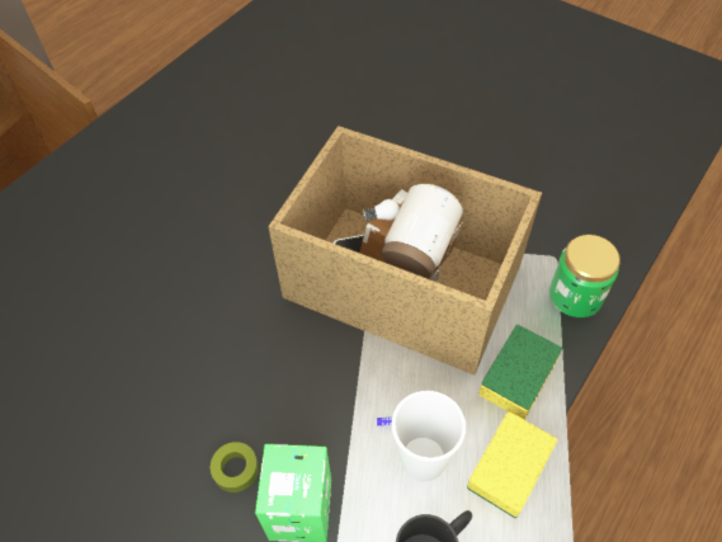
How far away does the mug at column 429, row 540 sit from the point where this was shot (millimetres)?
Around 836 mm.
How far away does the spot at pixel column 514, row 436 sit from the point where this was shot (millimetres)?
Around 877 mm.
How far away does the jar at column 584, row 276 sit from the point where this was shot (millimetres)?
Around 927 mm.
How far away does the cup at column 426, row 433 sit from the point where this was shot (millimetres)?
Around 897 mm.
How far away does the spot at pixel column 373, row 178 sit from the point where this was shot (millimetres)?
Around 1035 mm.
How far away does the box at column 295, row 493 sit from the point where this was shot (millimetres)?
Around 759 mm.
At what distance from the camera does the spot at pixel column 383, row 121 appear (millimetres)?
Around 1244 mm.
